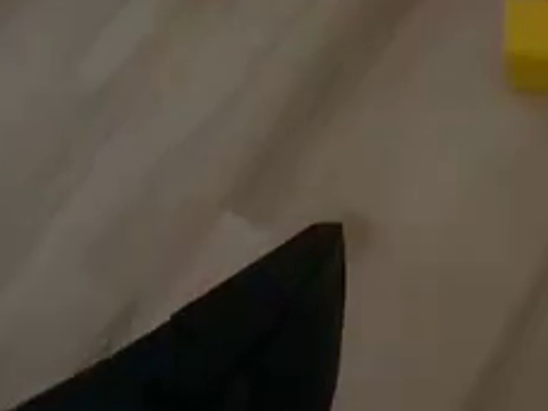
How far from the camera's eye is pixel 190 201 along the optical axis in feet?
1.193

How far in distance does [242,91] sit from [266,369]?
30.7cm

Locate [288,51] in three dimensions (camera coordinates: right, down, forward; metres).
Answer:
(0.007, -0.075, 0.377)

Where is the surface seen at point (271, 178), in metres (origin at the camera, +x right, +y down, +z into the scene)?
(0.000, -0.013, 0.355)

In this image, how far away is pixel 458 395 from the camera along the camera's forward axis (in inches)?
11.57

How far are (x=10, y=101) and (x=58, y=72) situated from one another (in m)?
0.027

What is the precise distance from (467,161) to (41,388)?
199 mm

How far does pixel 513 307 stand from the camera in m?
0.298

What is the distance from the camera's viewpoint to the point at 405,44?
358mm

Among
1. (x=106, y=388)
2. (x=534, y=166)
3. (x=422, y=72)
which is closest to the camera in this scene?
(x=106, y=388)

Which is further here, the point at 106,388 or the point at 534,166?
the point at 534,166

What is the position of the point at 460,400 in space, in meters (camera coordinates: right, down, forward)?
(0.071, 0.074, 0.293)

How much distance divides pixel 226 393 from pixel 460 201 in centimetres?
26.6

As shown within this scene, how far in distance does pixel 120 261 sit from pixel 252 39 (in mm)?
121

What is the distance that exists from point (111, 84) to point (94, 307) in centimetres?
11.1

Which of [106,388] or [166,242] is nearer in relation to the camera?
[106,388]

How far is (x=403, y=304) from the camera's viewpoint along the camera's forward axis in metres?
0.314

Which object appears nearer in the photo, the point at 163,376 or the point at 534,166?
the point at 163,376

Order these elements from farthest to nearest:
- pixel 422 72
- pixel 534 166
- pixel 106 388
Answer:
pixel 422 72 > pixel 534 166 > pixel 106 388

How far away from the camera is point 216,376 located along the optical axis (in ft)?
0.222

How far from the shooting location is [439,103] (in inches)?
13.42

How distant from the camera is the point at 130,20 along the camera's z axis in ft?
1.363

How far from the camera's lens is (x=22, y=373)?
0.359 m
